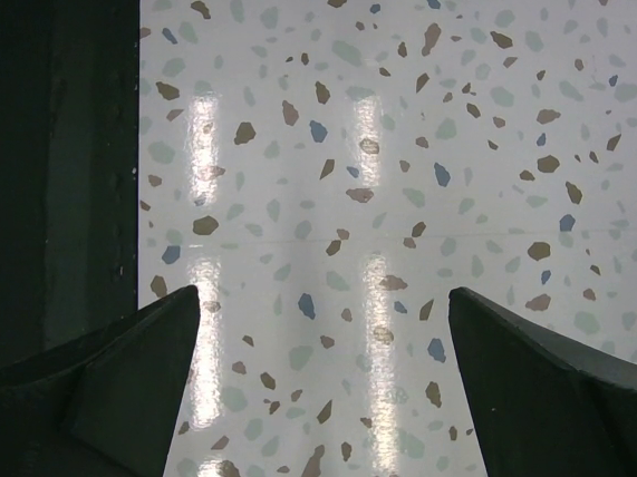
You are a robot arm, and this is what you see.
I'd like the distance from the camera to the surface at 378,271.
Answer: around 33 centimetres
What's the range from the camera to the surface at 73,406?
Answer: around 8 centimetres
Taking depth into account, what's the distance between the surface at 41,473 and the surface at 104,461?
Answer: around 2 centimetres
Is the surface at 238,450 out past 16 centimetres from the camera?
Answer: yep
